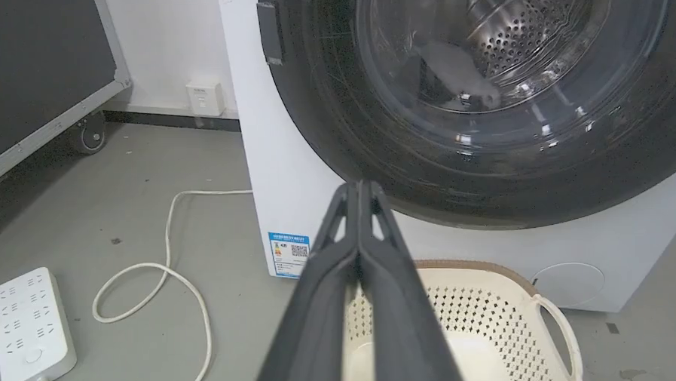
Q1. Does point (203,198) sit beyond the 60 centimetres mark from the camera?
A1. yep

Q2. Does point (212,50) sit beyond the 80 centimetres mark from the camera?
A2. yep

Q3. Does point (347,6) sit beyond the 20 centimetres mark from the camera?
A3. yep

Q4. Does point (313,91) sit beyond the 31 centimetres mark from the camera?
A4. yep

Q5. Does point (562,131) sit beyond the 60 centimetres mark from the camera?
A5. nope

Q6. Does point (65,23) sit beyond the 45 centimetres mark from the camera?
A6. yep

